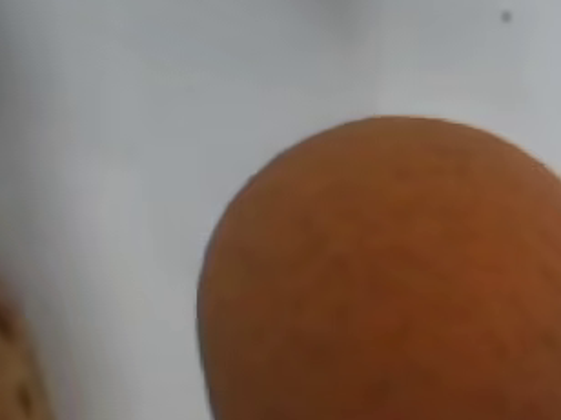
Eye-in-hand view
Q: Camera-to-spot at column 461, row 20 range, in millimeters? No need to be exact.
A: approx. 226 mm
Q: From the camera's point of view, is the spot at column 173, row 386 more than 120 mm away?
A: yes
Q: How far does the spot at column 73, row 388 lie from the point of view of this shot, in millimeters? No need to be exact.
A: approx. 269 mm
